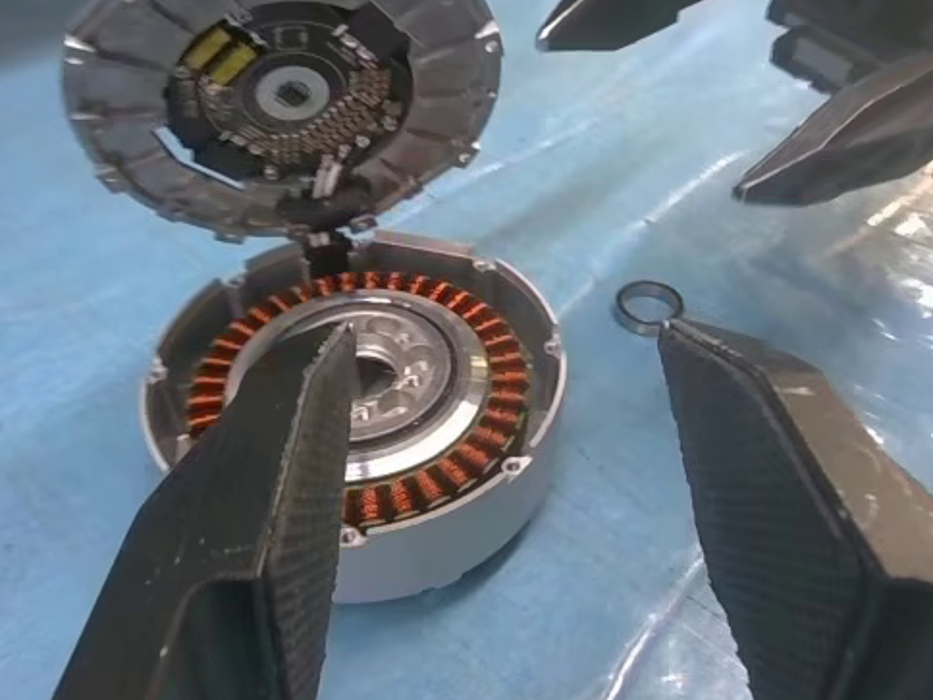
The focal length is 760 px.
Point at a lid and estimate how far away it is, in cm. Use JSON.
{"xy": [282, 68], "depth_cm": 15.7}
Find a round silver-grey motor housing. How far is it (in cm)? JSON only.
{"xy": [432, 386], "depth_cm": 16.3}
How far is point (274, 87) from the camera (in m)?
0.16
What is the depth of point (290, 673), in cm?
6.8
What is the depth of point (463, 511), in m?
0.14
